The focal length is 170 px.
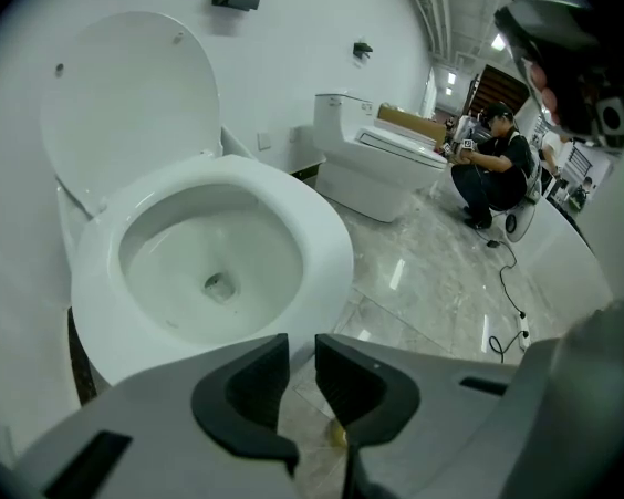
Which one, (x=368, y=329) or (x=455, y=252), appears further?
(x=455, y=252)

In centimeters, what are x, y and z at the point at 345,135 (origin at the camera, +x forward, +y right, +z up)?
(76.6, 18.0, 59.1)

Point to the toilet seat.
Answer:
(320, 235)

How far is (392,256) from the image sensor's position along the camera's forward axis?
786 millimetres

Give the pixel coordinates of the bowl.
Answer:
(209,272)

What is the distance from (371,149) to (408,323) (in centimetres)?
77.2

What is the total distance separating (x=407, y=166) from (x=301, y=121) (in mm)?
711

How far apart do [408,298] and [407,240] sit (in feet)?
1.297

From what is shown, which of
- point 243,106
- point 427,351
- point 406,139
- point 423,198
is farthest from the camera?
point 423,198

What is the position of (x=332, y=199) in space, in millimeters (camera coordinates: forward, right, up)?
(1103, 140, 338)

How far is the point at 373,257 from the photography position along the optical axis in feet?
2.517

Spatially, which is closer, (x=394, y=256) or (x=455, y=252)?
(x=394, y=256)

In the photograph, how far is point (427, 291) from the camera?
2.155 feet

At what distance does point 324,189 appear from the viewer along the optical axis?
111.0 centimetres

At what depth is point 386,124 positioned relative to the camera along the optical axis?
1228 millimetres

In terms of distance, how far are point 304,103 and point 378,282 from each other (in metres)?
1.113

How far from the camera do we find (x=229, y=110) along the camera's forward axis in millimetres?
558

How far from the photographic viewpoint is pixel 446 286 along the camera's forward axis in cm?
68.9

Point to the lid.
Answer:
(127, 95)

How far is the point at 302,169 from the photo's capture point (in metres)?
1.187
